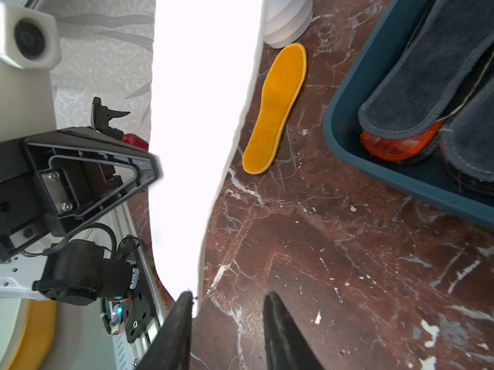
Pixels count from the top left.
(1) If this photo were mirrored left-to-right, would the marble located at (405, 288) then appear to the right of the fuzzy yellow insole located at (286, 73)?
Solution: no
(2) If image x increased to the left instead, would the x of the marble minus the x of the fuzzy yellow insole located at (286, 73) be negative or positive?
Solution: negative
